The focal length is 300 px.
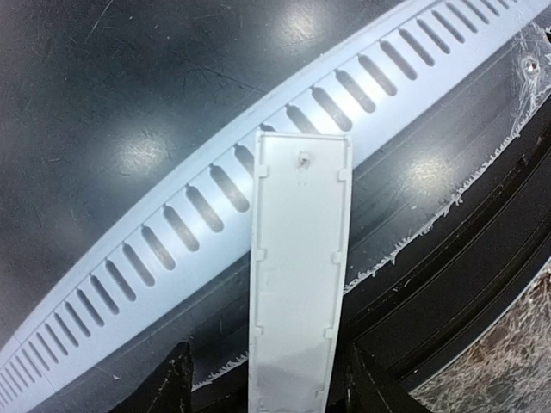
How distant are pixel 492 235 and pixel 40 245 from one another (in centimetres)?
18.5

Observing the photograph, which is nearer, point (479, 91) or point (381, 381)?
point (381, 381)

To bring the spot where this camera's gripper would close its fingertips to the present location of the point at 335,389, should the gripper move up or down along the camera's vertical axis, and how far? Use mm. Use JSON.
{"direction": "down", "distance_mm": 18}

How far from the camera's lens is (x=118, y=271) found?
98 millimetres

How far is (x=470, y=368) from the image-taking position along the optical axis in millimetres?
93

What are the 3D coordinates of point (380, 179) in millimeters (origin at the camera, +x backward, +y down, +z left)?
(-90, -9, -36)

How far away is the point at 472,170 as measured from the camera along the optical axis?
0.09 metres

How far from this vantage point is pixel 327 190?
0.08 meters

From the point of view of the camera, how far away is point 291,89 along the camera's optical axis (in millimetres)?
91

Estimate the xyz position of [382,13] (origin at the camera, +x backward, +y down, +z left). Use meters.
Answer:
(-0.087, -0.072, -0.043)

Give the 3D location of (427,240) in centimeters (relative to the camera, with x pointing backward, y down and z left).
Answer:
(-9.2, 1.2, -5.5)

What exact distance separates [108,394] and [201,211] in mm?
97

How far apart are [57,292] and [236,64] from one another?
11.7 cm

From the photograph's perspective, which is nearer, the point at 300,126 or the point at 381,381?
the point at 381,381

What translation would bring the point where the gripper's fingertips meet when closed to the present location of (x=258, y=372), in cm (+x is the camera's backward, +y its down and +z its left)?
(0.7, 0.2, 0.3)

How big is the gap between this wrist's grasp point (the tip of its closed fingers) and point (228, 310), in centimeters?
2.2

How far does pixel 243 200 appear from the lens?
3.69 inches

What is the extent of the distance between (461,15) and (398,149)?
0.230 feet

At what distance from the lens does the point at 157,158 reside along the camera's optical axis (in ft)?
0.31

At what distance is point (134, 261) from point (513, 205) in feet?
0.48

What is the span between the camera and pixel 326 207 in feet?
0.27

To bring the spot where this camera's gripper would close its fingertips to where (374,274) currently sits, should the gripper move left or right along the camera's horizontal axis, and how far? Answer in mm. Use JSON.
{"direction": "right", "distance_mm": 35}

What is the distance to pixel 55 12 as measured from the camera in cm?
9.7

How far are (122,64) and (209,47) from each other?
3.6cm

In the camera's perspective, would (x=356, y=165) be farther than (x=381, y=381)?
Yes
